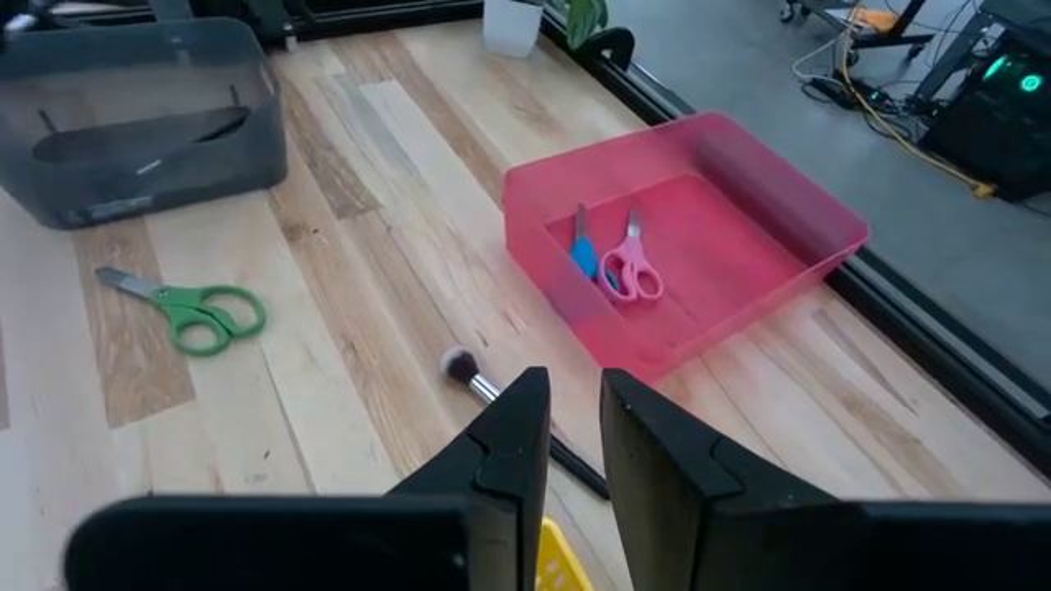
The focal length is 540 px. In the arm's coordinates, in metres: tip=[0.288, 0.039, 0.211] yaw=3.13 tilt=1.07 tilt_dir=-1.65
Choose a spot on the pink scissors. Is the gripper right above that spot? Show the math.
Pink scissors: at (628, 271)
Going straight down, the gripper lands: below the picture
Gap right in the picture ≈ 0.101 m
Gap up in the picture ≈ 0.244 m
Picture right, in the arm's axes = (cos(yaw), sin(yaw)) = (cos(3.13), sin(3.13)) = (-1.000, 0.012)
Picture up, in the arm's axes = (-sin(yaw), cos(yaw)) = (-0.012, -1.000)
Move = gap right × picture right + gap up × picture up = 0.101 × (-1.000, 0.012) + 0.244 × (-0.012, -1.000) = (-0.104, -0.243) m
New position = tip + move = (0.288, 0.039) + (-0.104, -0.243) = (0.184, -0.204) m
Length of the move = √((-0.104)² + (-0.243)²) = 0.264 m
Lined up (within 0.02 m)? 0.264 ≥ 0.02, so no
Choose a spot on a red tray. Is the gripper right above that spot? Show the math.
Red tray: at (821, 215)
Going straight down, the gripper lands: below the picture
Gap right in the picture ≈ 0.275 m
Gap up in the picture ≈ 0.301 m
Picture right, in the arm's axes = (cos(yaw), sin(yaw)) = (cos(3.13), sin(3.13)) = (-1.000, 0.012)
Picture up, in the arm's axes = (-sin(yaw), cos(yaw)) = (-0.012, -1.000)
Move = gap right × picture right + gap up × picture up = 0.275 × (-1.000, 0.012) + 0.301 × (-0.012, -1.000) = (-0.279, -0.298) m
New position = tip + move = (0.288, 0.039) + (-0.279, -0.298) = (0.009, -0.259) m
Length of the move = √((-0.279)² + (-0.298)²) = 0.408 m
Lined up (within 0.02 m)? 0.408 ≥ 0.02, so no
